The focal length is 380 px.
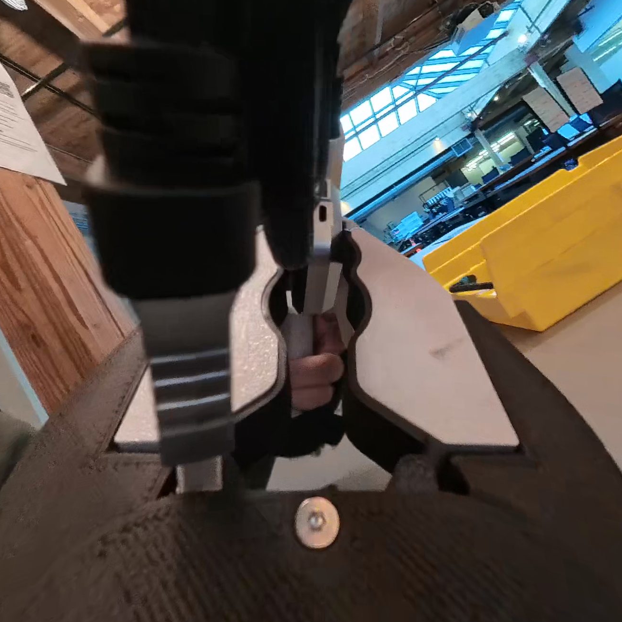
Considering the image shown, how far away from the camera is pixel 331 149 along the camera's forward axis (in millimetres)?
111

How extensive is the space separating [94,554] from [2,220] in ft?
3.391

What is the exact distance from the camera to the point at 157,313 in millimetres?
52

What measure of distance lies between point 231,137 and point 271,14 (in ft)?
0.061

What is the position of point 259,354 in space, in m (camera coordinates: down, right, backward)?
(0.008, -0.011, -0.081)

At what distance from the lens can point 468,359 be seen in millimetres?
80

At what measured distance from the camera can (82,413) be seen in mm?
72

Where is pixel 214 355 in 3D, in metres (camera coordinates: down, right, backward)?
(0.006, -0.014, -0.059)

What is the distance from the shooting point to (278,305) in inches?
4.11

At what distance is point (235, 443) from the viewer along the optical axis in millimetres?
70

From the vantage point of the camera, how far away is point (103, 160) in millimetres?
44

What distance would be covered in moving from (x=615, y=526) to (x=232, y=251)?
0.065 meters

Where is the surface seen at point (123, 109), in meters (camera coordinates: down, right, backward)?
(-0.023, -0.021, -0.041)

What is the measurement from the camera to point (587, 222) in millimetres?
333

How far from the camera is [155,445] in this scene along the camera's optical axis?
0.068 meters
